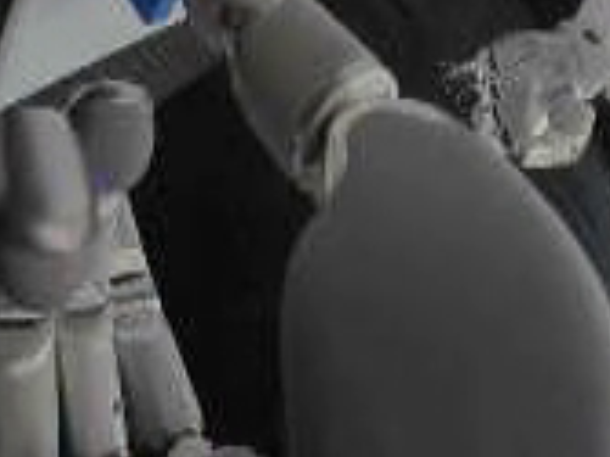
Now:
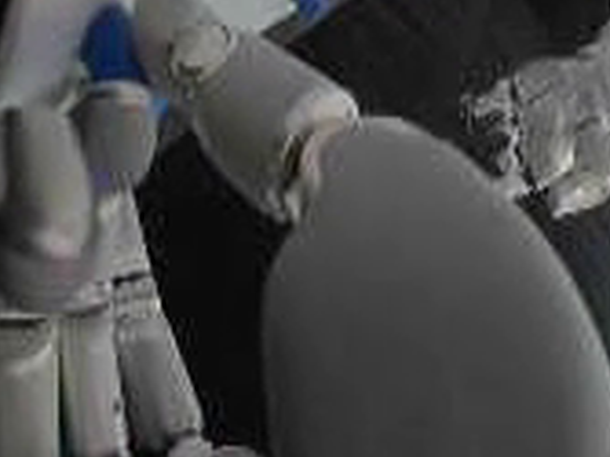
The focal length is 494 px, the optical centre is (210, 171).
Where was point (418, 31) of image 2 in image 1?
[414, 22]
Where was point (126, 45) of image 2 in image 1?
out of view
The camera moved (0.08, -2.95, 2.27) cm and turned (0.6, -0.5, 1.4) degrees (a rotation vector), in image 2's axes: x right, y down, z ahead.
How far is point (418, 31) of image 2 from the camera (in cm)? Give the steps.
Same point in image 1: (414, 22)
Lens distortion: too large to triangulate
Depth ≈ 163.9 cm
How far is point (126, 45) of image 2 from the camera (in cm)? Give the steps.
Same point in image 1: out of view, so can't triangulate
Depth ≈ 12.3 cm
